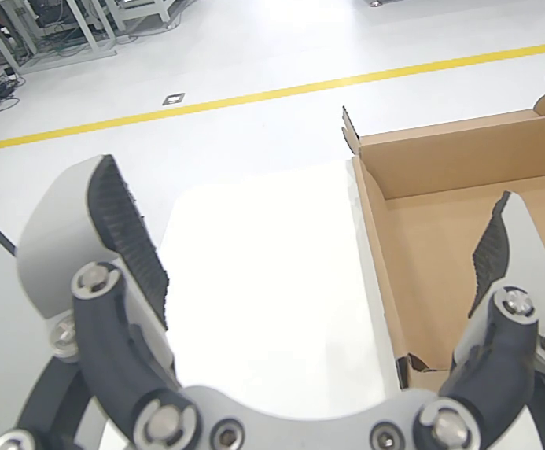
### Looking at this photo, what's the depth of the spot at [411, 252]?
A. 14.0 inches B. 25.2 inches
A

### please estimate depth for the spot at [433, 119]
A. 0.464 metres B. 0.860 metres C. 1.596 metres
C

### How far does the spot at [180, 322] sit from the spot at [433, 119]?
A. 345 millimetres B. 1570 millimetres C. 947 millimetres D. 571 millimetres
B

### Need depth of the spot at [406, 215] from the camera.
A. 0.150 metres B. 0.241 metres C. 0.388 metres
C

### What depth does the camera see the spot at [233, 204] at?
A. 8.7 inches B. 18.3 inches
B

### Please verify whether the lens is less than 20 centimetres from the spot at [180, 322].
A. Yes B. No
B

